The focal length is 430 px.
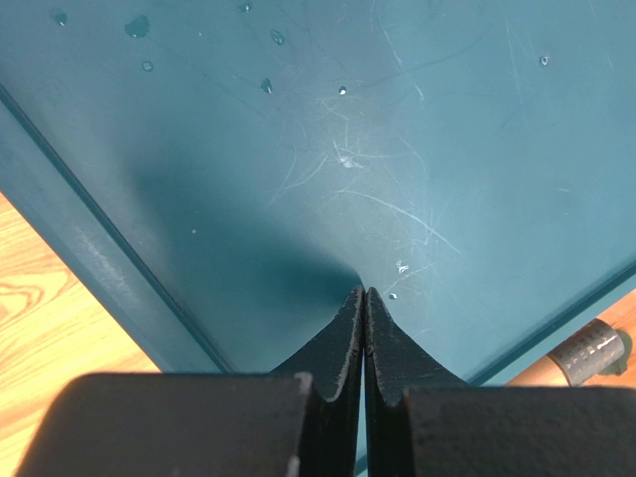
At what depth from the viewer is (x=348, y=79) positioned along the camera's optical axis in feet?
0.426

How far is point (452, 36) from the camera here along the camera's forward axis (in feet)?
0.439

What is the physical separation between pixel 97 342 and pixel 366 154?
0.784 feet

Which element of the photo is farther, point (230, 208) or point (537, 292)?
point (537, 292)

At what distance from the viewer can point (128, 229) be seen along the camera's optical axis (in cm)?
12.7

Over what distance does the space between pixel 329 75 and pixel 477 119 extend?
2.13 inches

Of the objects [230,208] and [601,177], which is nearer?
[230,208]

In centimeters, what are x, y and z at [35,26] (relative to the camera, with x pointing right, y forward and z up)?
(-6.7, 11.0, 5.0)

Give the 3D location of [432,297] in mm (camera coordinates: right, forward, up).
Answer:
(43, 159, -22)

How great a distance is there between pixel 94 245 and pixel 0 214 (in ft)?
0.594

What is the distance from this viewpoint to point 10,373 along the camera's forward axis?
285mm

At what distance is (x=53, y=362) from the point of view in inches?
11.37

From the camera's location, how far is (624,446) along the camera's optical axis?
0.027 m

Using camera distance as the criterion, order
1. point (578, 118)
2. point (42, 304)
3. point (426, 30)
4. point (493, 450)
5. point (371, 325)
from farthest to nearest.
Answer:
point (42, 304) > point (578, 118) > point (426, 30) > point (371, 325) > point (493, 450)

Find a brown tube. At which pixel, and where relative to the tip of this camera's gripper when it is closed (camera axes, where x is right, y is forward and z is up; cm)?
(587, 350), offset (15.3, 10.3, -5.0)

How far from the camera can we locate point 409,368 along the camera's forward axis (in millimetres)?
80

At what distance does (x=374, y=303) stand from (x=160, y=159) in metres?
0.073

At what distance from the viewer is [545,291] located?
6.74 inches
